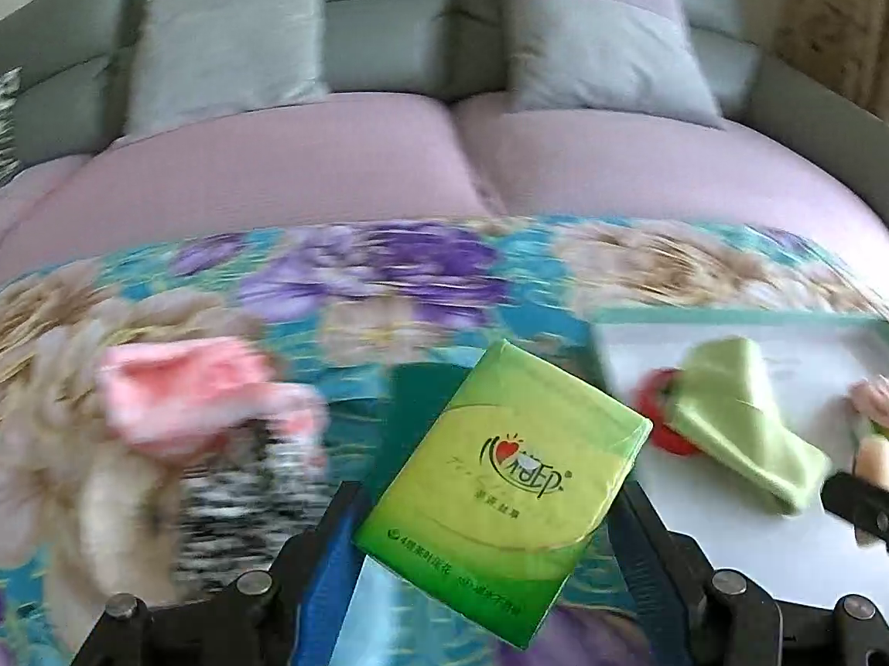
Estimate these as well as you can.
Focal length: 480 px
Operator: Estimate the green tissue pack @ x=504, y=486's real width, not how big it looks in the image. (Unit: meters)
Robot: Approx. 0.044 m.
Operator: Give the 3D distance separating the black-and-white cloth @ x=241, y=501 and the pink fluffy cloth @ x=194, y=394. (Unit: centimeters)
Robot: Approx. 4.7 cm.
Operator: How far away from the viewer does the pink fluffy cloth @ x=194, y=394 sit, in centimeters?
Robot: Approx. 16.6 cm.
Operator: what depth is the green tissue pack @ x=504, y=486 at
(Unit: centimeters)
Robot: Approx. 10.2 cm.
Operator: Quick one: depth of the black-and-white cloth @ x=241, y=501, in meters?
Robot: Approx. 0.161 m.
